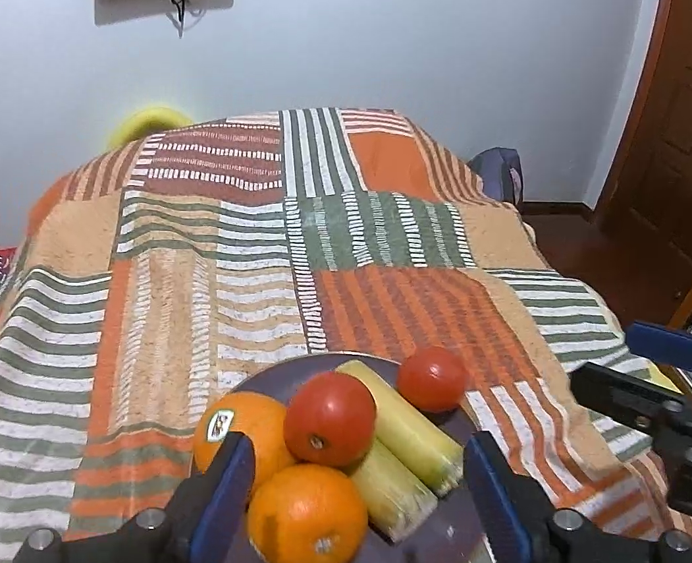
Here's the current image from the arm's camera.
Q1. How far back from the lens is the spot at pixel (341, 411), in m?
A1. 0.190

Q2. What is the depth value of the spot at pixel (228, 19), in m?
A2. 0.981

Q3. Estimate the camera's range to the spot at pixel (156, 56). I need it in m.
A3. 0.970

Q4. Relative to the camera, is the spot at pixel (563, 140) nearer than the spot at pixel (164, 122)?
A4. No

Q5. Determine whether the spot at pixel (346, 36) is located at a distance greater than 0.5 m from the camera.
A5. Yes

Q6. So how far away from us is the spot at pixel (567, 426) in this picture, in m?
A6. 0.271

